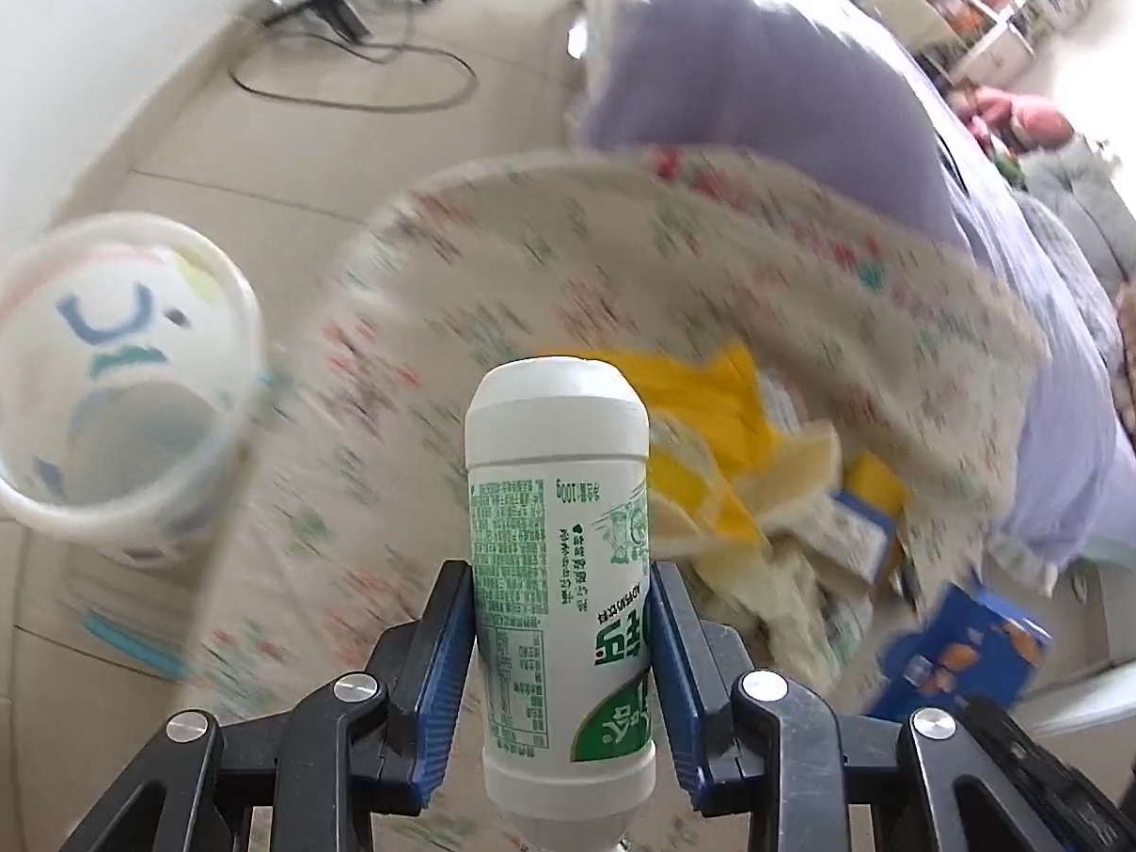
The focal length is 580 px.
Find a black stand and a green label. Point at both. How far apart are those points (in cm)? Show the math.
Black stand: at (336, 3), depth: about 80.0 cm
Green label: at (557, 510), depth: about 9.7 cm
Gap across the image: about 91.8 cm
Depth gap = 80.0 - 9.7 = 70.3 cm
Straight-line distance = sqrt(gap across the image^2 + depth gap^2) = sqrt(91.8^2 + 70.3^2) = 115.6 cm
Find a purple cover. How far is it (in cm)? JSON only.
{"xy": [768, 59], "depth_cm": 27.7}
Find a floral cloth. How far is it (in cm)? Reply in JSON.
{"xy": [485, 247], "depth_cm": 34.0}
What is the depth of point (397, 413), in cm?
27.6
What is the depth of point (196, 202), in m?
0.617
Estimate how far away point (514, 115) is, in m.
0.970
